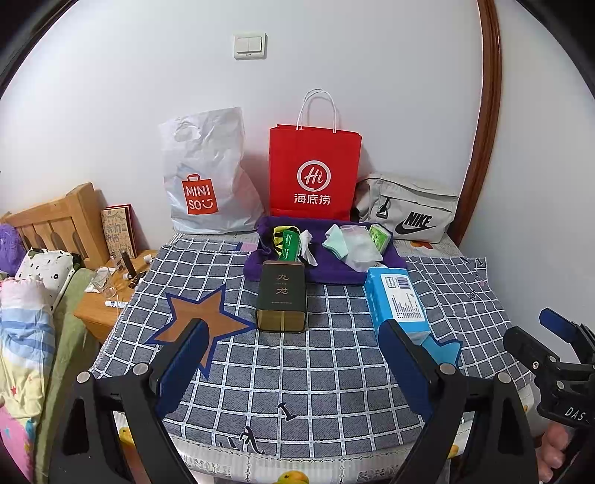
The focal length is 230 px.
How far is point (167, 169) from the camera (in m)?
0.47
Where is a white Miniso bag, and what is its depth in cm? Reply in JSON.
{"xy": [205, 175], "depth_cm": 46.0}
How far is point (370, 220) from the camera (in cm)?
62.7
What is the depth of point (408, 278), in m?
0.42
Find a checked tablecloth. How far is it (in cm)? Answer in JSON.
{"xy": [298, 376], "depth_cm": 31.5}
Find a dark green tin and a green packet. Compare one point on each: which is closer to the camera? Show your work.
Dark green tin: pixel (281, 298), depth ≈ 36.0 cm
Green packet: pixel (379, 236), depth ≈ 51.8 cm
Comparison: 36.0 < 51.8
Closer: dark green tin
